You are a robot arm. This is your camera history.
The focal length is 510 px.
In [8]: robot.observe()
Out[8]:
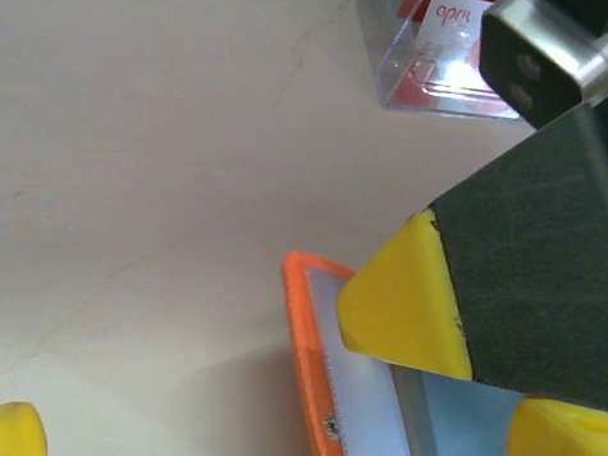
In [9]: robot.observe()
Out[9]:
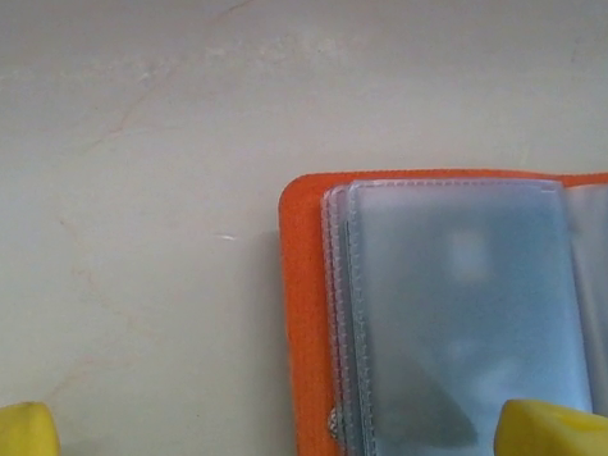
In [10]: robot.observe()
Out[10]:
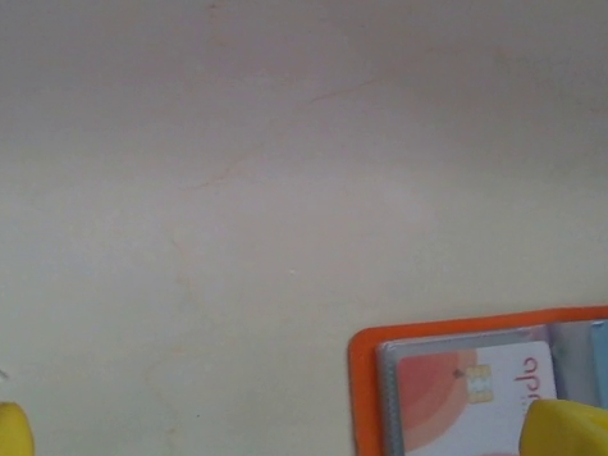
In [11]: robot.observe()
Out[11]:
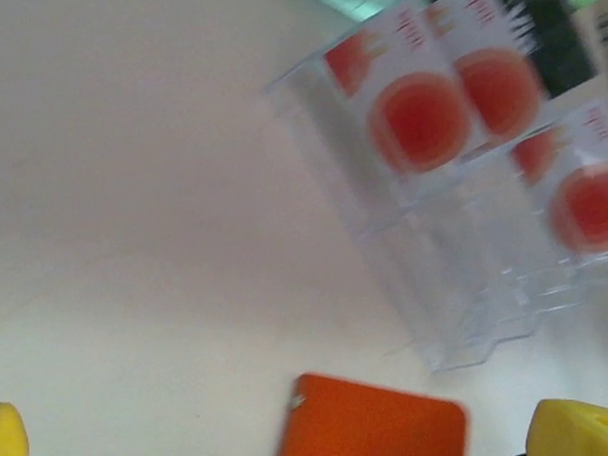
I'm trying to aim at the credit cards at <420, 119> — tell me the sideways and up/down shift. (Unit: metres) Right 0.080 m and up 0.013 m
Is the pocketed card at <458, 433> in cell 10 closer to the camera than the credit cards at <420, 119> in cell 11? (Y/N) Y
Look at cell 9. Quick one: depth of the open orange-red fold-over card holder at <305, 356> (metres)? About 0.105 m
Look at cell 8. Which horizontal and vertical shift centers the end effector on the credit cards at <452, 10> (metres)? Right 0.082 m and up 0.067 m
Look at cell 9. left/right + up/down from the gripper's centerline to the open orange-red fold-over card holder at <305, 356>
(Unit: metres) Right 0.006 m and up 0.005 m
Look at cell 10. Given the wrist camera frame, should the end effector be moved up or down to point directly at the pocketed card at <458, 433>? Down
